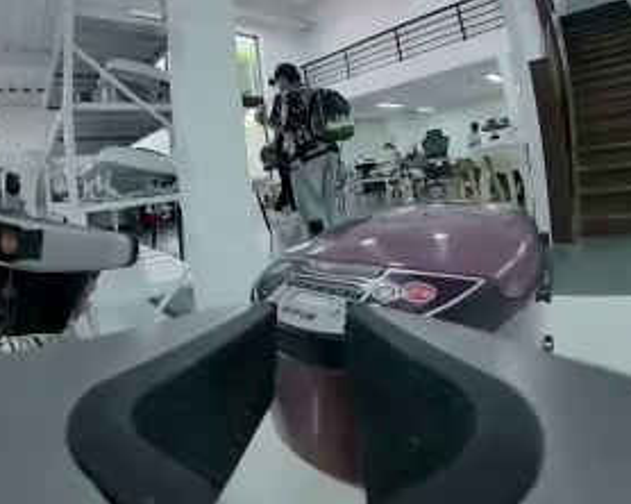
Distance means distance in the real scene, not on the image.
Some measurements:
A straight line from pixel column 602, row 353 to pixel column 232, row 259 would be 132 cm long.
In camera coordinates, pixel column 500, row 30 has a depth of 486 cm.
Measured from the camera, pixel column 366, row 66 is 697 cm away.
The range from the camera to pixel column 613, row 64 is 278 cm.
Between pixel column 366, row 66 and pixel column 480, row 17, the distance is 278 cm.
